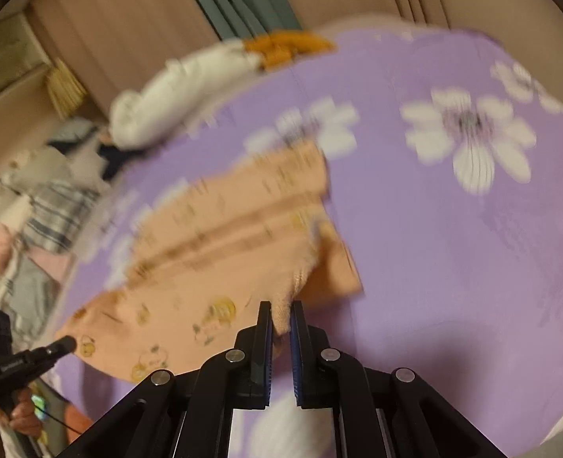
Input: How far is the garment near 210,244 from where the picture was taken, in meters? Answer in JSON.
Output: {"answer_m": 0.310}
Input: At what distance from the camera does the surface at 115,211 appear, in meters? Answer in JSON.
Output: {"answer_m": 0.636}
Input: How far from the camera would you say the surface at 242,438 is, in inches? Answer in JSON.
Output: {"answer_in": 5.5}
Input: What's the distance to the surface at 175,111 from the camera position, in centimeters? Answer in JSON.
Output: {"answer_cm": 61.7}
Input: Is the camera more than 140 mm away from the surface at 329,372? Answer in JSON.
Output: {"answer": false}
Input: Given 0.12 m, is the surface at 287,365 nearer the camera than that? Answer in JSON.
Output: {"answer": false}
